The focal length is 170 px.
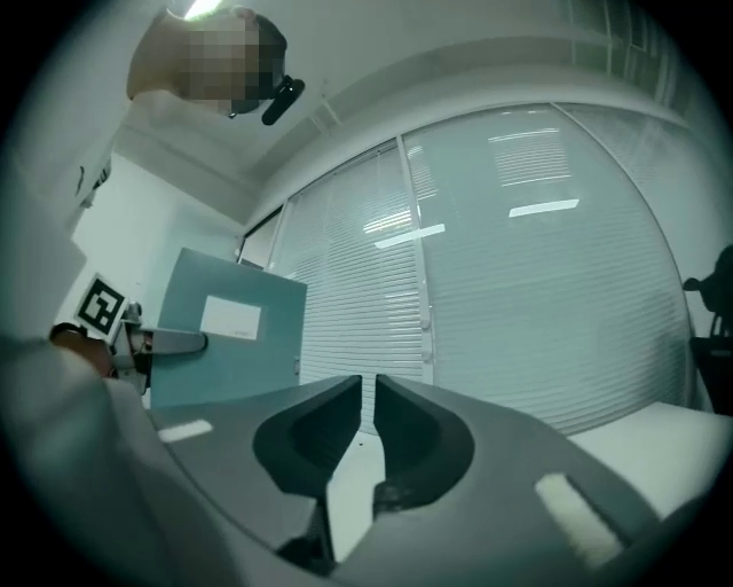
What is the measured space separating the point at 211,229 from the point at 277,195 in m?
0.863

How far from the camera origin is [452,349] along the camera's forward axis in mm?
471

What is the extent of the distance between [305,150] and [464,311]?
88.45 inches

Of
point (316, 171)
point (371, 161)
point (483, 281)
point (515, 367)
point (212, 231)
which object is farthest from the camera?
point (212, 231)

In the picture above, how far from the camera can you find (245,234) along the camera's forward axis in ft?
5.690

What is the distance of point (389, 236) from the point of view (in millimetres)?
707

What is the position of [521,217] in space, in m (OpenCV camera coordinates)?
(0.522, -0.249, 0.449)

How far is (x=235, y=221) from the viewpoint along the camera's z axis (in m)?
1.717

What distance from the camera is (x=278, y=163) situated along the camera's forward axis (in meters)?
1.851

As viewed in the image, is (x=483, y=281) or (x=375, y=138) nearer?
(x=483, y=281)

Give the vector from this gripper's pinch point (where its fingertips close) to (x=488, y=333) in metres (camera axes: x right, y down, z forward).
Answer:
(0.353, 0.071, 0.327)

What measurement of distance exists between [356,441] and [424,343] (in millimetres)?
385

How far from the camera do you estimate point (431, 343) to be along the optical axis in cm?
49.8

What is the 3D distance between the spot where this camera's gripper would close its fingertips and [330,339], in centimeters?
63.8

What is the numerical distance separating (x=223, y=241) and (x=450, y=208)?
7.198 ft

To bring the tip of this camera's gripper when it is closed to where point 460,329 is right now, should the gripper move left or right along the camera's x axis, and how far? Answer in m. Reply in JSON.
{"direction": "right", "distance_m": 0.284}

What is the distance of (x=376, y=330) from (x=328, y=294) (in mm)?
304

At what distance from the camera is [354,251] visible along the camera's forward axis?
2.575 feet

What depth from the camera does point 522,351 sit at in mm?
370

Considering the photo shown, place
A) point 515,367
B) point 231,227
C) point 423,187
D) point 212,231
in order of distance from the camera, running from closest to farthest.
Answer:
point 515,367, point 423,187, point 212,231, point 231,227

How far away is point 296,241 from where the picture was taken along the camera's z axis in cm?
108.5

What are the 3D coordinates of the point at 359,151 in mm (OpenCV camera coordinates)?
(-65, -944, 995)

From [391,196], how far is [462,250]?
449mm

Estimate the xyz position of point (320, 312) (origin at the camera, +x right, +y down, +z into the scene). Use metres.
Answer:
(-0.225, 0.103, 0.781)

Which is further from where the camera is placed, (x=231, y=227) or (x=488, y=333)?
(x=231, y=227)

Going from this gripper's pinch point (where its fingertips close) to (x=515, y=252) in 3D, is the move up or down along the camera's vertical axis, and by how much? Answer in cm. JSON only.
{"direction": "up", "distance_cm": 17.1}

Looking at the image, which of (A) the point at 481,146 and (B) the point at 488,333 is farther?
(A) the point at 481,146
